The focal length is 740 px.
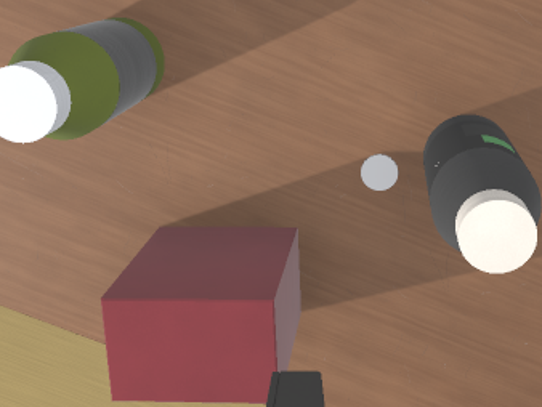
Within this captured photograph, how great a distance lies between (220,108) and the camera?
0.397 metres

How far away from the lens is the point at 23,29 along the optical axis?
39.9cm

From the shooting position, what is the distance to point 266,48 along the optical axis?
1.255ft

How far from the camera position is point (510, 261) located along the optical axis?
28.3 cm

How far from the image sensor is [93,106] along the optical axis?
1.032 feet

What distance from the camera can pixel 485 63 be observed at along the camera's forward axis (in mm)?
368

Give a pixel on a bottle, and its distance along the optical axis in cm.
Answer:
(481, 193), 28.7 cm

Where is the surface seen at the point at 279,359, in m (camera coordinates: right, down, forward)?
(0.005, 0.071, 0.348)

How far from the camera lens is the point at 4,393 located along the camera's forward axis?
2.874 feet

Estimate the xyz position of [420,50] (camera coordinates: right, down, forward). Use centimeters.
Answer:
(7.7, -7.8, 37.1)

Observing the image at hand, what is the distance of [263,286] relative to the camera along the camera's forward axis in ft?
1.130

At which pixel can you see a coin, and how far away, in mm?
(379, 172), 393 mm

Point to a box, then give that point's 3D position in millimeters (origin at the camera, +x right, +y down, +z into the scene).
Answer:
[204, 316], at (-29, 49, 338)
